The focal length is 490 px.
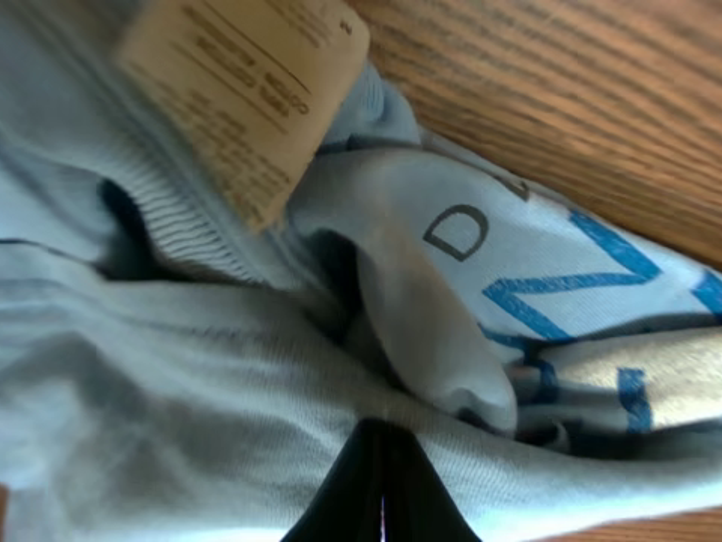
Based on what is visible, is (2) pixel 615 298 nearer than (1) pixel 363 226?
No

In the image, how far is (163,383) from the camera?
0.110 metres

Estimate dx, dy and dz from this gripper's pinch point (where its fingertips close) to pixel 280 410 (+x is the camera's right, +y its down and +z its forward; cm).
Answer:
(-2.1, -0.5, 0.6)

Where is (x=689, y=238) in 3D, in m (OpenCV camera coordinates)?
(0.090, -0.009, 0.128)

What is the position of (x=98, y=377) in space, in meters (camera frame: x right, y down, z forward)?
(-0.061, 0.025, 0.116)

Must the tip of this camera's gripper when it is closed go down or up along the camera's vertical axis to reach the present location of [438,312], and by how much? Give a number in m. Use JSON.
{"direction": "up", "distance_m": 0.026}

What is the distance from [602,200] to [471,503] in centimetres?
7.9

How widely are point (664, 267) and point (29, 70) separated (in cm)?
13.9

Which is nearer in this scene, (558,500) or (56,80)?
(56,80)

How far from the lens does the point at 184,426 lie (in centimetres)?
11.2

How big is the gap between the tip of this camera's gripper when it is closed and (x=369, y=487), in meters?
0.027

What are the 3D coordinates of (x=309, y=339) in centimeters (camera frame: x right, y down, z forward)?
(-1.0, 1.4, 10.0)

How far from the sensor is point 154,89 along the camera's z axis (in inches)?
3.34

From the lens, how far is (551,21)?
9.6 centimetres

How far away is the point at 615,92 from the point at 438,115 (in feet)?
0.130

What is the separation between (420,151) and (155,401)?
0.081 metres

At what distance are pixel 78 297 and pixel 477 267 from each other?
8.7cm

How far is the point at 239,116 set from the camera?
0.085 metres

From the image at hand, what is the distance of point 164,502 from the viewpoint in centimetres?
11.7

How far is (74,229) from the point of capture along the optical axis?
0.326 ft

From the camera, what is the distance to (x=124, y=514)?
0.120 m

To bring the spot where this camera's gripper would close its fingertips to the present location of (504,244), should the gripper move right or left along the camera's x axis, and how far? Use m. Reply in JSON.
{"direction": "right", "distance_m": 0.028}

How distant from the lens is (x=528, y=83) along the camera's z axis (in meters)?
0.103

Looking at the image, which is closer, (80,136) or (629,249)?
(80,136)

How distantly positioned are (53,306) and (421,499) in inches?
3.60
